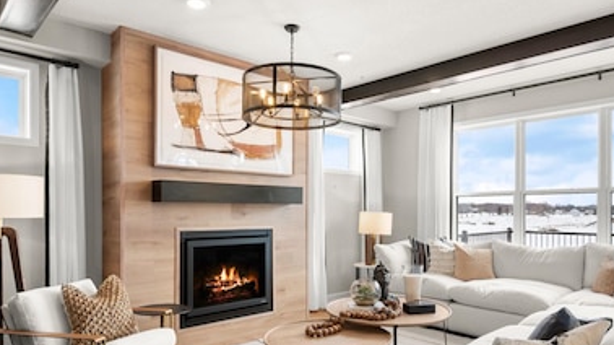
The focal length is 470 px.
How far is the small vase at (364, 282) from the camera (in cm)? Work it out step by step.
Opposite edges: (365, 264), (365, 306)
True size ≈ 29.6 cm
Apparent size = 306 - 264 = 42 px
Distance = focal length × true size / apparent size = 470 × 29.6 / 42 = 331.2 cm
